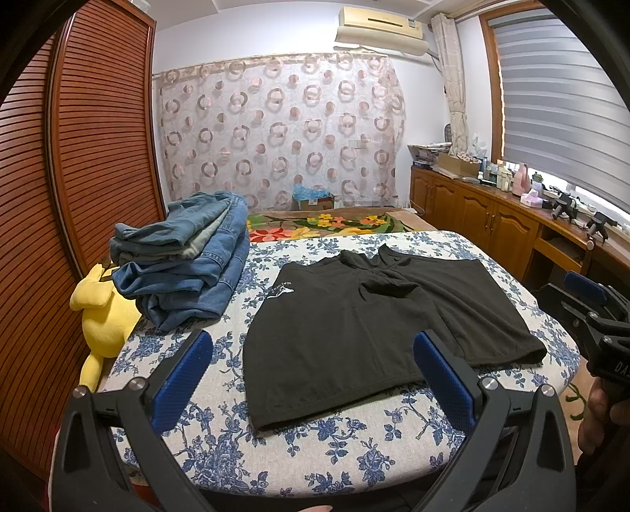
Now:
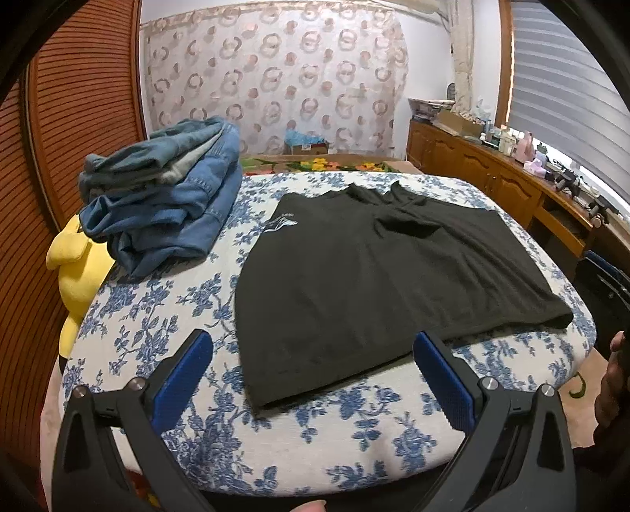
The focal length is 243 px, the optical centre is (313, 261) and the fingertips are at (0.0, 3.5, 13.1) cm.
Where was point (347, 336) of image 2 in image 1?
[329, 382]
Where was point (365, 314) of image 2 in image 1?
[344, 365]
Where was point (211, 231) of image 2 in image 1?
[224, 297]
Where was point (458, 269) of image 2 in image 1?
[430, 323]
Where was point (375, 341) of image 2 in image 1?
[350, 386]
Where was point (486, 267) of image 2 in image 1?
[459, 317]
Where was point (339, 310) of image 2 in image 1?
[324, 362]
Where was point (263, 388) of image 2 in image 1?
[262, 416]
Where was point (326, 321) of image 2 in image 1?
[313, 370]
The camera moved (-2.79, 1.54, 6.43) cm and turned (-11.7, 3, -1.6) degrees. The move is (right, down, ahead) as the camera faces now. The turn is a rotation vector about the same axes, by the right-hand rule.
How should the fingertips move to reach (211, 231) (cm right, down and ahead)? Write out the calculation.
Match in image 1: (224, 297)
Lens distortion: too large to triangulate
Depth by eye ≈ 26.9 cm
Right of the camera ≈ -12.1 cm
Down from the camera ≈ -3.5 cm
From the fingertips = (right, down, depth) − fingertips = (-12.1, -3.5, 26.9) − (0.0, 3.5, 13.1) = (-12.1, -7.0, 13.8) cm
Between the fingers? no
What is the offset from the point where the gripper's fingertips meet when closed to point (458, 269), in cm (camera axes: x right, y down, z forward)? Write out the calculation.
Match in image 1: (430, 323)
Lens distortion: too large to triangulate
Depth by eye ≈ 23.7 cm
Right of the camera ≈ 16.2 cm
Down from the camera ≈ 0.9 cm
From the fingertips = (right, down, depth) − fingertips = (16.2, 0.9, 23.7) − (0.0, 3.5, 13.1) = (16.2, -2.6, 10.6) cm
Between the fingers? no
